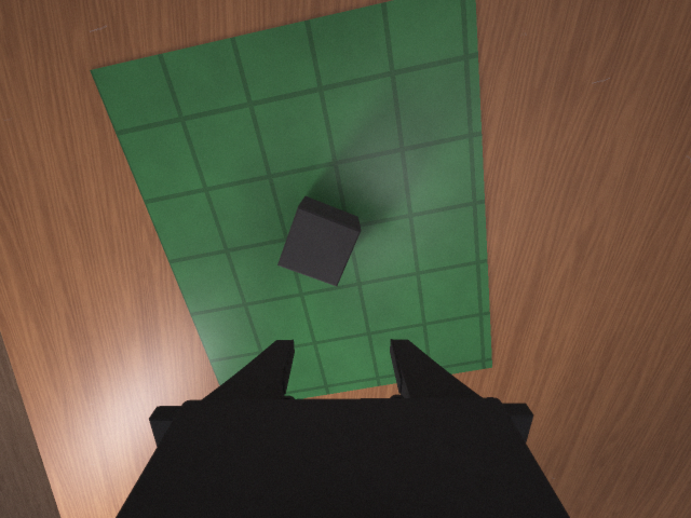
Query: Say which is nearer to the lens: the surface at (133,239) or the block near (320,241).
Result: block near (320,241)
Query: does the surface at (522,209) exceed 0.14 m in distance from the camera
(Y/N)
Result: Y
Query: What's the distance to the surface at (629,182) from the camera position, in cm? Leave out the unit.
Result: 26.3
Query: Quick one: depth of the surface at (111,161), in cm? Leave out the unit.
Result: 25.3
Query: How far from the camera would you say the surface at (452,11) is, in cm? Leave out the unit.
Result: 22.1
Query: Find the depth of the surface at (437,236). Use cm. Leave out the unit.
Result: 27.6
